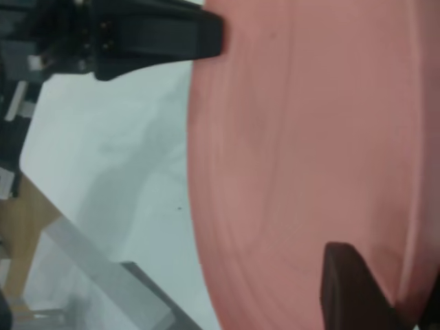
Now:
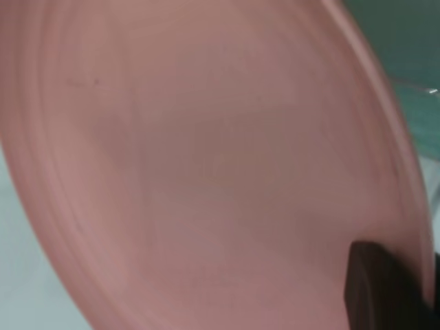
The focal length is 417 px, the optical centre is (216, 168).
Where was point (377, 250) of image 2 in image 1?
on the gripper
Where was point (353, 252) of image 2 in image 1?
on the gripper
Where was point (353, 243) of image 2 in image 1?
on the gripper
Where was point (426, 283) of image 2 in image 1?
on the gripper
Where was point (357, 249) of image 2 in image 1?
on the gripper
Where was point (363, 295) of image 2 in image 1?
on the gripper
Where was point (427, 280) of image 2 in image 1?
on the gripper
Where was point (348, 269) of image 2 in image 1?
on the gripper
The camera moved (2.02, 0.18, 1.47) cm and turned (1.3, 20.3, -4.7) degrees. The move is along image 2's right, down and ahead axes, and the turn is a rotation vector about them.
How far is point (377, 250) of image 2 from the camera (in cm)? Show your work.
Match in image 1: it moves with the camera, so can't triangulate
Estimated depth ≈ 11.5 cm
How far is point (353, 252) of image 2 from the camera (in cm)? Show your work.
Match in image 1: it moves with the camera, so can't triangulate
Estimated depth ≈ 11.8 cm
